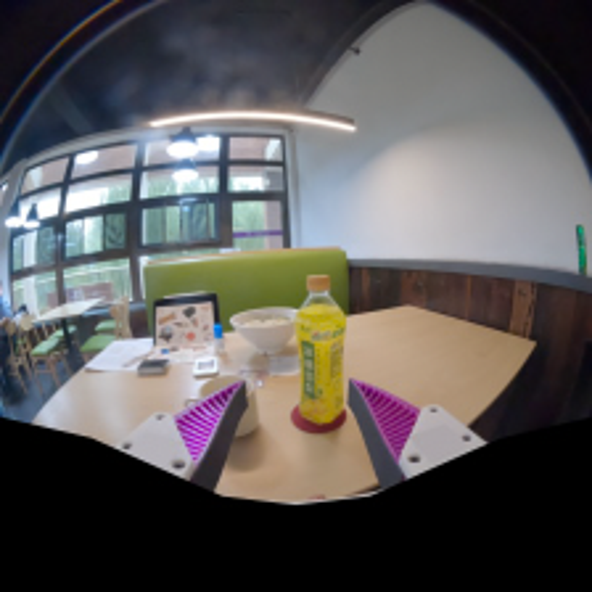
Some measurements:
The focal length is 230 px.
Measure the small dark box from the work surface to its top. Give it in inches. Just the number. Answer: 0.7
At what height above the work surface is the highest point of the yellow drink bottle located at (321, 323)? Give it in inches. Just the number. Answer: 8.0
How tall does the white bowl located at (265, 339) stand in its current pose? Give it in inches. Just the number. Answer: 3.0
